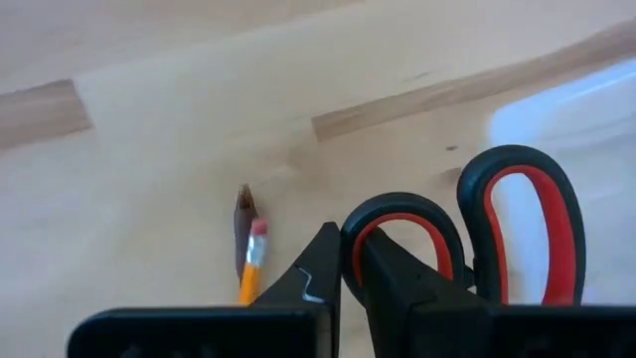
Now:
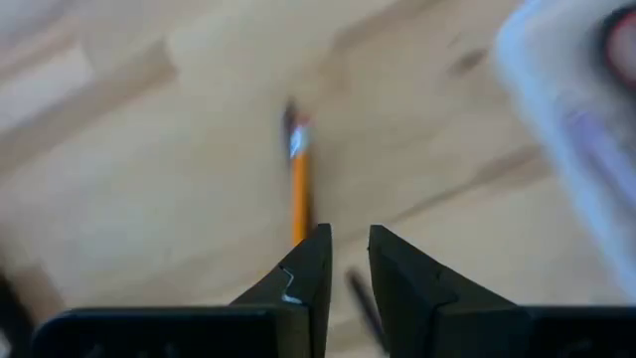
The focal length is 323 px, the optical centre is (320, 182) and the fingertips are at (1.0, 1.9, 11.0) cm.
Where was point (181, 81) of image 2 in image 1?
[97, 137]
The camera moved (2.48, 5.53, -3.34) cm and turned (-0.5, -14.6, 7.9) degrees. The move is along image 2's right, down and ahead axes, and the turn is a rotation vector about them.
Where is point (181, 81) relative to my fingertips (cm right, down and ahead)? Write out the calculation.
Same point in image 1: (97, 137)
Lens distortion: small
Corrected for the turn = (97, 137) rotated by (0.5, 14.6, -7.9) degrees = (198, 162)
Shift in y = 162 - 81 = 81 px
Pixels from centre = 162 - 182 = -20 px
Depth = (focal length * move down - pixels from centre * move ahead) / shift = (323 * 5.53 - (-20) * (-3.34)) / 81 = (1786.19 - 66.8) / 81 = 1719.39 / 81 = 21.2 cm
Right of the camera = (x - centre x) * depth / focal length = (181 - 320) * 21.2 / 323 = -9.1 cm
Down from the camera = (y - centre y) * depth / focal length = (81 - 182) * 21.2 / 323 = -6.6 cm
From the fingertips = (right, down, depth) - fingertips = (-9.1, -6.6, 21.2) - (1.0, 1.9, 11.0) = (-10.1, -8.5, 10.2) cm
Would closing now pinch that exact spot? no
